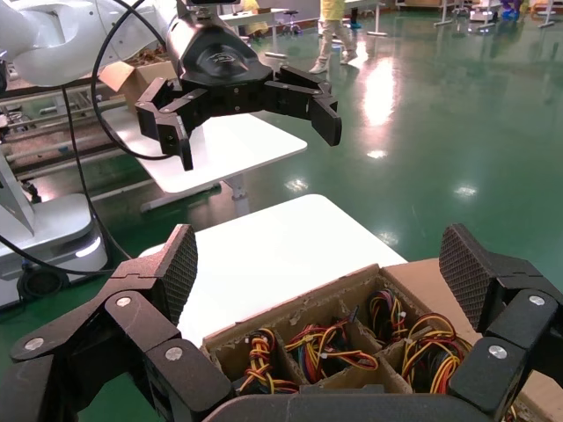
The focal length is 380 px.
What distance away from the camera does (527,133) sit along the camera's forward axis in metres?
2.904

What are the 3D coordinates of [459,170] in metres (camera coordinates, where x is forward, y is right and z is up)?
(2.524, 1.190, 0.273)

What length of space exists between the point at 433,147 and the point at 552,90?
1846mm

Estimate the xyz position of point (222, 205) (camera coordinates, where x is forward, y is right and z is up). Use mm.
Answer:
(2448, -374, 36)

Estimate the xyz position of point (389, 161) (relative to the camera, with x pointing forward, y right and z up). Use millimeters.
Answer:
(2725, 771, 355)

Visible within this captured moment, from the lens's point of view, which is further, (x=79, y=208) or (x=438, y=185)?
(x=438, y=185)

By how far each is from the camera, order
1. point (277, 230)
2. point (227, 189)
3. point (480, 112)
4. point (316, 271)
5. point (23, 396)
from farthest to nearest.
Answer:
1. point (480, 112)
2. point (227, 189)
3. point (277, 230)
4. point (316, 271)
5. point (23, 396)

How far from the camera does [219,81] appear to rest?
0.320m

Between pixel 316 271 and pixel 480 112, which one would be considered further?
pixel 480 112

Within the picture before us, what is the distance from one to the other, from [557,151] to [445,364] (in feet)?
9.531

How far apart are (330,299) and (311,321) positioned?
0.120 feet

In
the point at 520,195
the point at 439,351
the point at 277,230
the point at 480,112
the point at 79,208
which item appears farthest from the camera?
the point at 480,112

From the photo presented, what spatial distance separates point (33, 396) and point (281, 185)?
8.130ft

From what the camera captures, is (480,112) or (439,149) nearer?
(439,149)

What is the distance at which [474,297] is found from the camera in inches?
4.64

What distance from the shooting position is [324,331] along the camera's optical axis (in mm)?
435

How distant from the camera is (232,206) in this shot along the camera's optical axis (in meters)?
2.427

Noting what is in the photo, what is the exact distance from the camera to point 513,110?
3.300 m

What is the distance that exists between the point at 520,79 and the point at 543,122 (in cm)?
121.2

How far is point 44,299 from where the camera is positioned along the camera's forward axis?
1.848 meters

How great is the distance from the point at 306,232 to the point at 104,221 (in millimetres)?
1730

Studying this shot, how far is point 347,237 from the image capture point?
3.372 ft

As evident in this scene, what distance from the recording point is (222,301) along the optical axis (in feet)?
2.816
